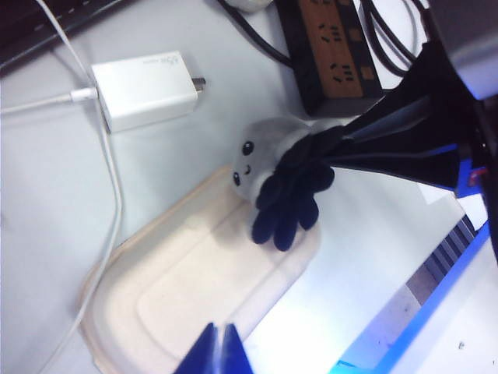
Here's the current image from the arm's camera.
<question>If you stood in front of the camera looking at it, would the power strip at <332, 64> be on your right?
1) no
2) yes</question>
<answer>1</answer>
<question>Would moving the power strip at <332, 64> leftward in the camera view bring it horizontally closer to the white charger at <145, 89>?
1) yes
2) no</question>
<answer>1</answer>
<question>Suppose the picture is rotated 270 degrees counterclockwise. Is the white charger at <145, 89> then in the top or bottom half?
1) top
2) bottom</question>
<answer>1</answer>
